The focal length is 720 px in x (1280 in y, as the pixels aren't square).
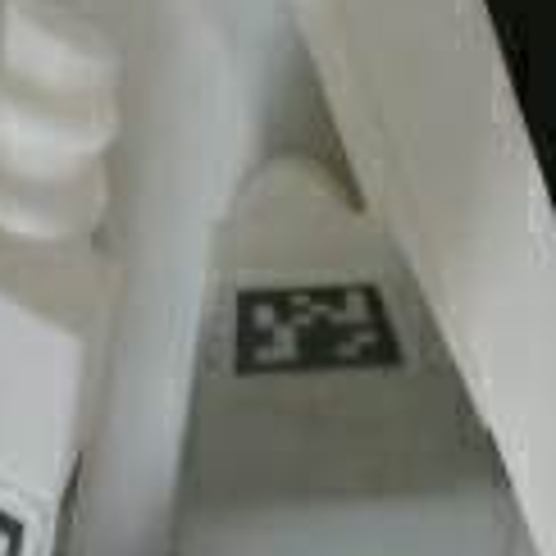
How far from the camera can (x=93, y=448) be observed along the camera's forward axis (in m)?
0.161

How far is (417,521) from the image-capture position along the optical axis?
0.216 ft

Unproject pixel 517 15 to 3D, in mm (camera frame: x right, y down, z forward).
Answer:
(49, -30, 147)

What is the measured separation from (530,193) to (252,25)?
0.058m

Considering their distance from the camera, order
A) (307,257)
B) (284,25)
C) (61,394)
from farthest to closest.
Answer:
(284,25) → (61,394) → (307,257)

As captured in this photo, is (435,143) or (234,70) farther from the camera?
(234,70)

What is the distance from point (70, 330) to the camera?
12.6 cm

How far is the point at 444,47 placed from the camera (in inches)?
4.76

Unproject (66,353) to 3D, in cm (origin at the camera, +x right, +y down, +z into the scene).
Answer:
(-3.7, 0.7, 12.6)

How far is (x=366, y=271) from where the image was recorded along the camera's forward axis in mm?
103

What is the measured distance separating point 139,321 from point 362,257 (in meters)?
0.067

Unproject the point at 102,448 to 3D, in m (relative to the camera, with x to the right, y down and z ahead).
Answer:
(-0.039, 0.022, 0.162)

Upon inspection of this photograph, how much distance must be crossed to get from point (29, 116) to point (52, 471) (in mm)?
36

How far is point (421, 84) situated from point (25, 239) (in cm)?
7.2

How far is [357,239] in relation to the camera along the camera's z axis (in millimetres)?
113

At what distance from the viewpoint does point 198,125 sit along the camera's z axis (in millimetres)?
150

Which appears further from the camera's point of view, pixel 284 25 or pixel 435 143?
pixel 284 25

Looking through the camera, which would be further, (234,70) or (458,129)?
(234,70)

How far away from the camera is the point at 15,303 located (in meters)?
0.125

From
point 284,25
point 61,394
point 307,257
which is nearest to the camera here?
point 307,257

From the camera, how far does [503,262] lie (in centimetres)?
12.6

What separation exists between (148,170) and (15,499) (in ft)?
0.150

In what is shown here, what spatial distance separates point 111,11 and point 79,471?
0.174 feet
